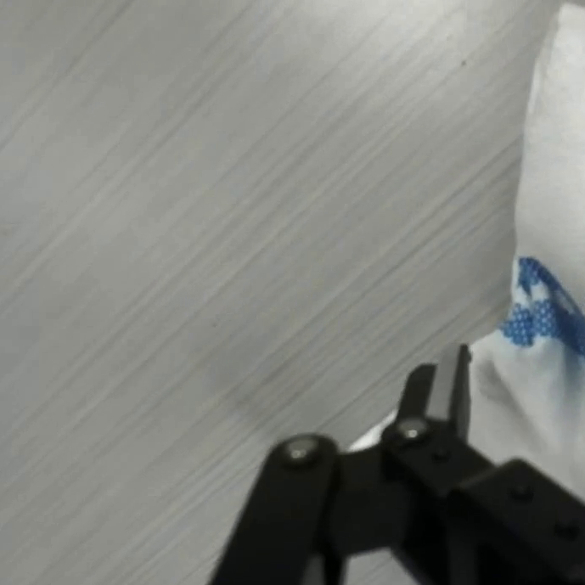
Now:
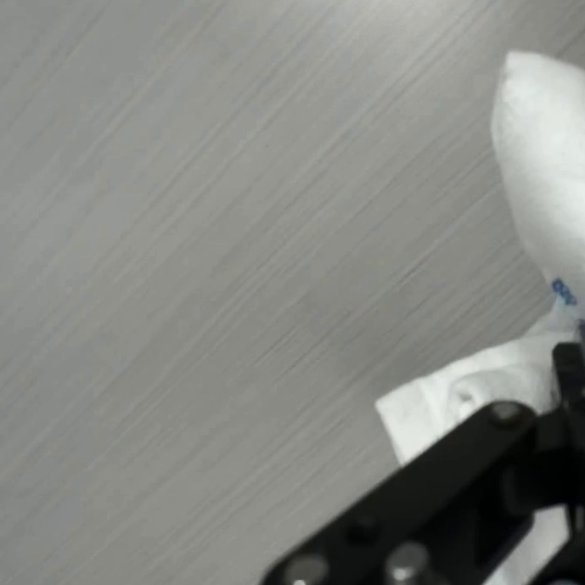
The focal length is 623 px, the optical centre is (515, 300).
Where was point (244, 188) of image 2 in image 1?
[183, 374]
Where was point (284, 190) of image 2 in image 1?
[235, 380]
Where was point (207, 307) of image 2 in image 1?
[130, 519]
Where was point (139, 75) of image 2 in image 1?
[51, 224]
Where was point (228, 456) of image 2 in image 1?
out of view
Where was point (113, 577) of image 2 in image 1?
out of view
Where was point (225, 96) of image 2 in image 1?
[162, 256]
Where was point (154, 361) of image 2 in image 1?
[59, 581]
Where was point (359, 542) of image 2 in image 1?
on the gripper
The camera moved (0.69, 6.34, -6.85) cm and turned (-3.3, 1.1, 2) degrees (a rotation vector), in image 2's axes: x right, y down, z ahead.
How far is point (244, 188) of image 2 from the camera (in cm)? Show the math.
In image 1: (183, 374)
Lens distortion: small
Without the rotation = (183, 374) rotated by (3.3, -1.1, -2) degrees = (172, 350)
Disparity in y = 350 − 188 = 162 px
Pixels from centre = 350 − 300 = 50 px
Depth = (focal length × move down − pixels from centre × move ahead) / disparity = (623 × 6.34 − 50 × (-6.85)) / 162 = (3949.82 − (-342.5)) / 162 = 4292.32 / 162 = 26.5 cm
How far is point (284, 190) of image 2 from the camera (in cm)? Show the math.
In image 1: (235, 380)
Lens distortion: small
Without the rotation = (235, 380) rotated by (3.3, -1.1, -2) degrees = (225, 354)
Disparity in y = 354 − 190 = 164 px
Pixels from centre = 354 − 300 = 54 px
Depth = (focal length × move down − pixels from centre × move ahead) / disparity = (623 × 6.34 − 54 × (-6.85)) / 164 = (3949.82 − (-369.9)) / 164 = 4319.72 / 164 = 26.3 cm
